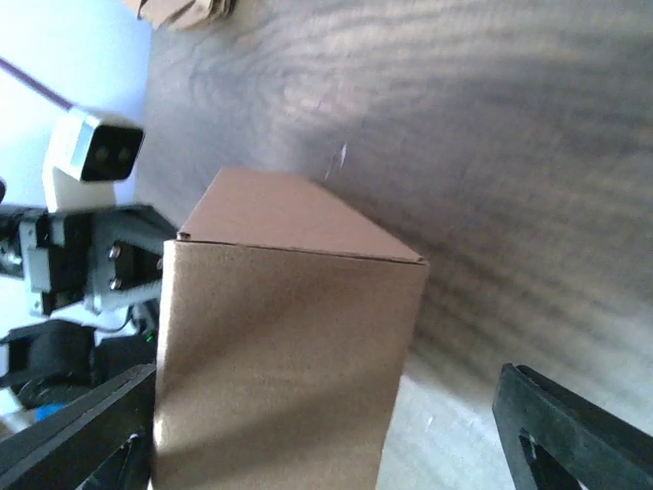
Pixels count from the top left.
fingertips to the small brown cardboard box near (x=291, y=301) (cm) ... 2.7
